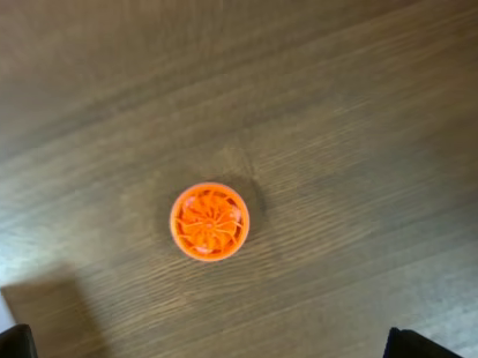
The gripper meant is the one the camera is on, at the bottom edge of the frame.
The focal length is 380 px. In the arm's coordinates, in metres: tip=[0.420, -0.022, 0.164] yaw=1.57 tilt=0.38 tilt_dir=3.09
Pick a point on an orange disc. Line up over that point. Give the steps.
Orange disc: at (208, 221)
Spot straight below the gripper: (215, 247)
Error right in the image ≈ -0.005 m
Error up in the image ≈ 0.018 m
Image right, in the arm's axes = (cos(yaw), sin(yaw)) = (cos(1.57), sin(1.57)) = (0.001, 1.000)
Image up, in the arm's axes = (-sin(yaw), cos(yaw)) = (-1.000, 0.001)
Move = error right × image right + error up × image up = -0.005 × (0.001, 1.000) + 0.018 × (-1.000, 0.001) = (-0.018, -0.005) m
New position = tip + move = (0.420, -0.022) + (-0.018, -0.005) = (0.402, -0.027) m
Distance to move = √((-0.018)² + (-0.005)²) = 0.019 m
Lined up already (within 0.02 m)? 0.019 < 0.02, so yes
